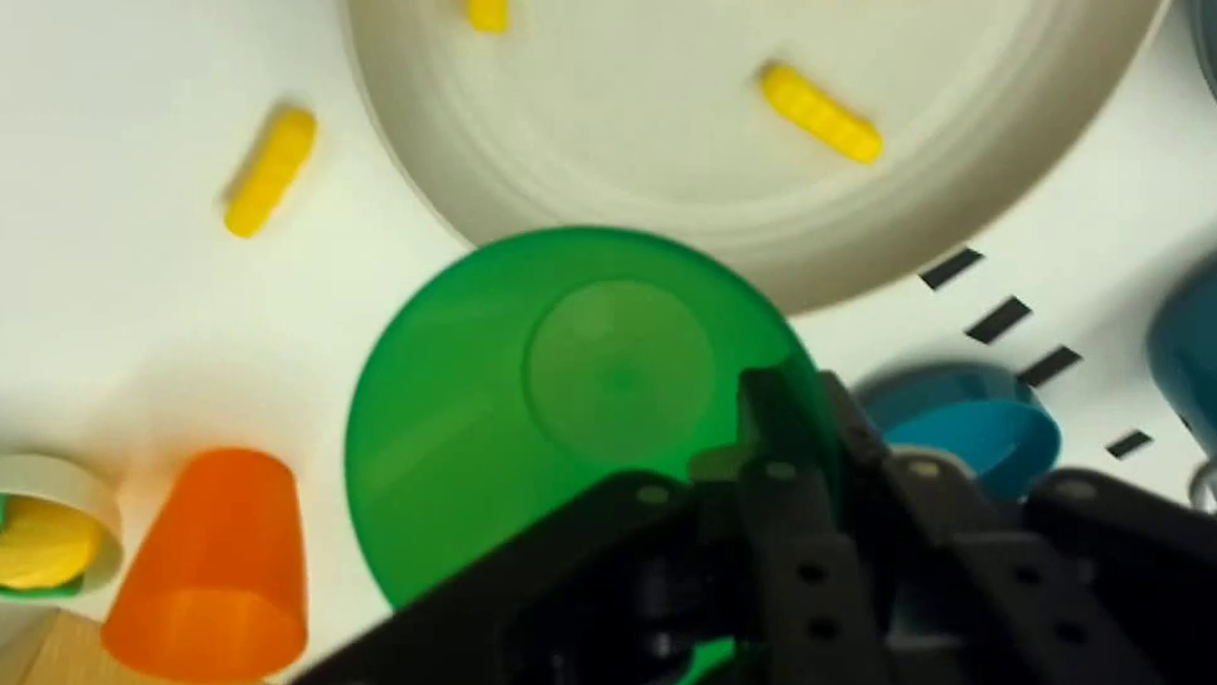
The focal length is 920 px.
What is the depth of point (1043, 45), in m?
0.32
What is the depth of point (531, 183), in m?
0.33
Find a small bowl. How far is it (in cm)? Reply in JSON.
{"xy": [15, 525], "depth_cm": 38.6}
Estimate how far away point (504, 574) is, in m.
0.10
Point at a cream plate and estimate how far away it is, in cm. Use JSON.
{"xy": [628, 110], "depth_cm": 32.4}
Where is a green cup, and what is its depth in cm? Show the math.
Pixel: (488, 401)
Edges: (345, 469), (753, 288)
Size in the image = √((753 - 345)² + (469 - 288)²) = 446 px
Physical size ≈ 8.3 cm
Distance from the camera = focal length · physical size / size in the image = 920 · 8.3 / 446 = 17.1 cm
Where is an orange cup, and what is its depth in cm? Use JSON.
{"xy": [212, 564], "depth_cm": 36.9}
